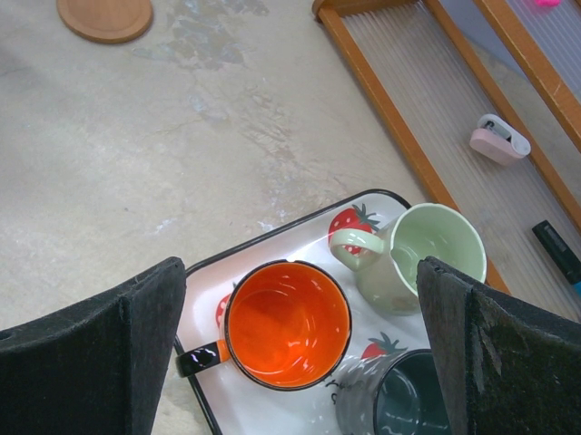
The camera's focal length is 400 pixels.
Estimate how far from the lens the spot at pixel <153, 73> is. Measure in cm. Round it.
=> 41 cm
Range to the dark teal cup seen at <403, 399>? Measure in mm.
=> 343 mm
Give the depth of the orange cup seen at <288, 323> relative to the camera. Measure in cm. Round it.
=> 34 cm
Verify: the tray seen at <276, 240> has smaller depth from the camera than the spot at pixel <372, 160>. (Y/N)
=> Y
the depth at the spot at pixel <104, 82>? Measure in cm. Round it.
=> 39 cm
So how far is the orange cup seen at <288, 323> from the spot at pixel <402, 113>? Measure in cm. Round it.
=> 28 cm
